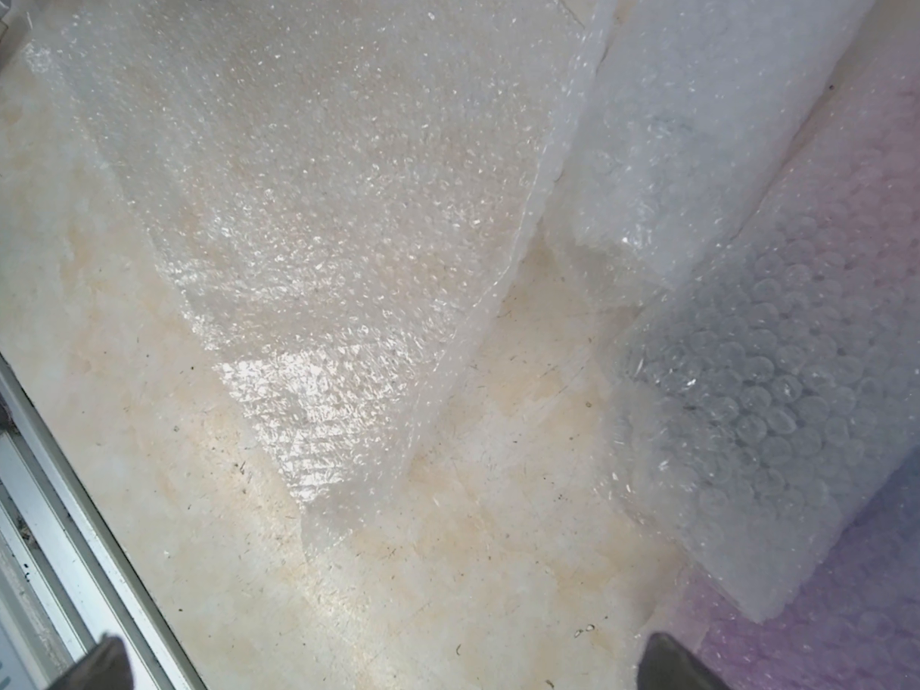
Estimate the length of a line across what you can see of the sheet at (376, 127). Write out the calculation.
Actual size ≈ 30.4 cm
Edge pixels: (162, 260), (568, 10)
Apparent size = √((568 - 162)² + (260 - 10)²) = 477 px
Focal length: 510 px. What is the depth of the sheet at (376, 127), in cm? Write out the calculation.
Depth = focal length · actual size / apparent size = 510 · 30.4 / 477 = 32.5 cm
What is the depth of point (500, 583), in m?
0.289
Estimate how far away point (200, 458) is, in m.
0.331
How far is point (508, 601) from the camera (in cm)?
28.8
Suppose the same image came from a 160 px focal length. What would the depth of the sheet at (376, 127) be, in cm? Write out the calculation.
Depth = focal length · actual size / apparent size = 160 · 30.4 / 477 = 10.2 cm
